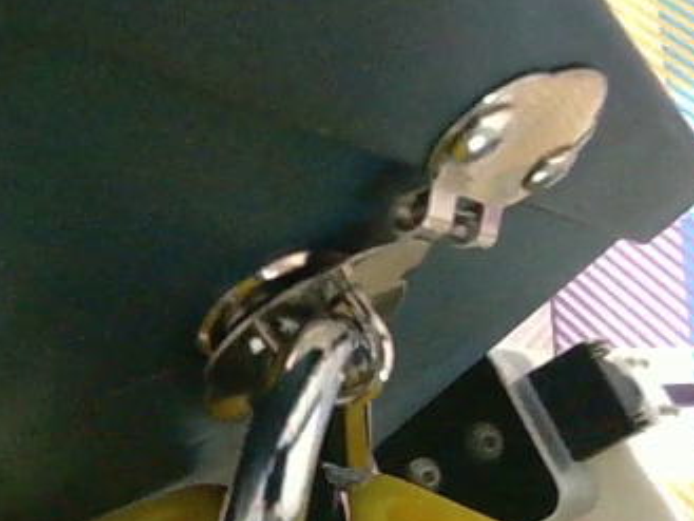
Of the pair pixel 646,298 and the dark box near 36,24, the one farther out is pixel 646,298.
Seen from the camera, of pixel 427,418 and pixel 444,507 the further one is pixel 427,418.
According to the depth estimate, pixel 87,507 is 3.4 inches from the camera.
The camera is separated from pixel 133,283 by 2.5 inches.
